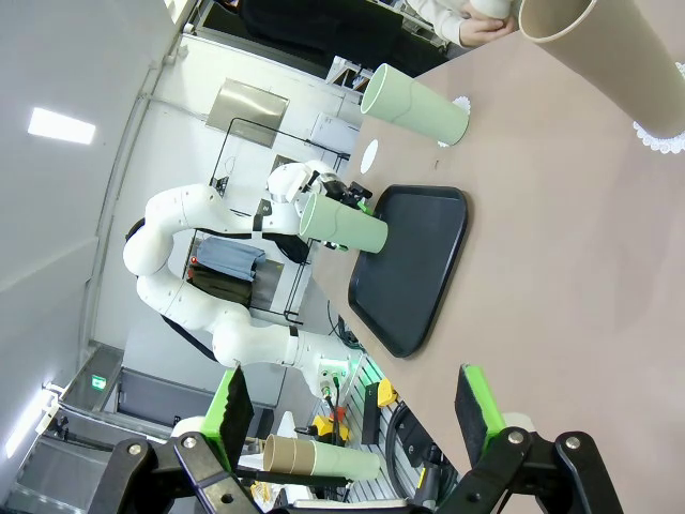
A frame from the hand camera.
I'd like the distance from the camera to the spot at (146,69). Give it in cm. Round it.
roughly 319cm

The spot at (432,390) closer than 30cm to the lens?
no

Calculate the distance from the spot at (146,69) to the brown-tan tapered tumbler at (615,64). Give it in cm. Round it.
roughly 416cm

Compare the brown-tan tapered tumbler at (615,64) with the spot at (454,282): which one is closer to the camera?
the brown-tan tapered tumbler at (615,64)

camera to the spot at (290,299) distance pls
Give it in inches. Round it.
roughly 179in

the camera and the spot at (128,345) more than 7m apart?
no

